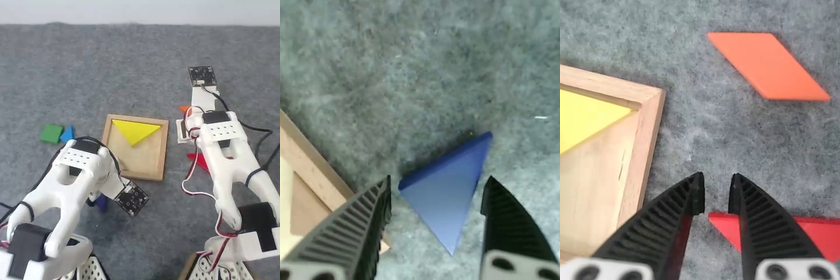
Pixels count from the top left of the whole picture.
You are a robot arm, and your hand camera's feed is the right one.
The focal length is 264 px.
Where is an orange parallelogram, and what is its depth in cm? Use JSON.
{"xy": [768, 65], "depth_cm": 14.3}
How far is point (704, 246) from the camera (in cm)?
16.0
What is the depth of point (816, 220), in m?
0.15
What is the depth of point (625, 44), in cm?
15.5
